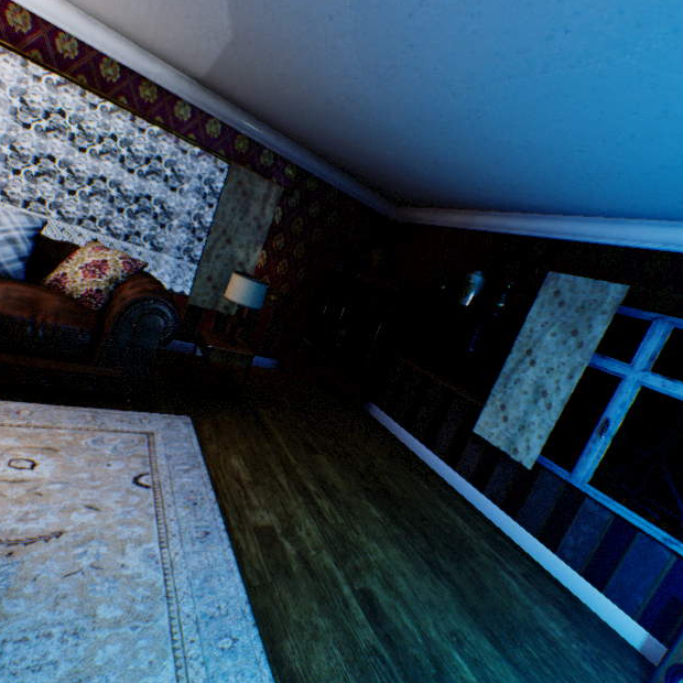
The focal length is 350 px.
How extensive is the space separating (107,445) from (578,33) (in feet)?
12.1

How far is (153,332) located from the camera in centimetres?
307

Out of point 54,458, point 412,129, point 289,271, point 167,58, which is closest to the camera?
point 54,458

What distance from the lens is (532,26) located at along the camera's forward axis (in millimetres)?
1684

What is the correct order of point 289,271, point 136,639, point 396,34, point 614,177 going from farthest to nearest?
point 289,271, point 614,177, point 396,34, point 136,639

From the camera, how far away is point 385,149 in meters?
3.76

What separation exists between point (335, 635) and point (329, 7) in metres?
3.54

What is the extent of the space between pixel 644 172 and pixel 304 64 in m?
2.62

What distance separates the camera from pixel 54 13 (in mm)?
3291

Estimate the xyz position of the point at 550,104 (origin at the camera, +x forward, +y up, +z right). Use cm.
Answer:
(214, 145, 127)

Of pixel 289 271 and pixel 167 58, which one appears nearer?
pixel 167 58

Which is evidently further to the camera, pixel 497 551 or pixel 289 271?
pixel 289 271

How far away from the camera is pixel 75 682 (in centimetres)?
131

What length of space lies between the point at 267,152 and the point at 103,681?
5.03 meters

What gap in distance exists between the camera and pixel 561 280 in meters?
3.54

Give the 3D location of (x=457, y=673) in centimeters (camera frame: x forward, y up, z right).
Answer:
(194, -183, 64)

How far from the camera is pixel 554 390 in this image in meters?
3.39

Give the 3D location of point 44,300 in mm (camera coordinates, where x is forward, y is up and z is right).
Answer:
(2907, 340, -2443)

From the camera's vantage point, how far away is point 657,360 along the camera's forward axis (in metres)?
3.21

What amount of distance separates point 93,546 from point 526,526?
3.56m

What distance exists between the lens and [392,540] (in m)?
2.81

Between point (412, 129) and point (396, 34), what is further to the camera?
point (412, 129)

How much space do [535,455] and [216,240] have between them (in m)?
4.44
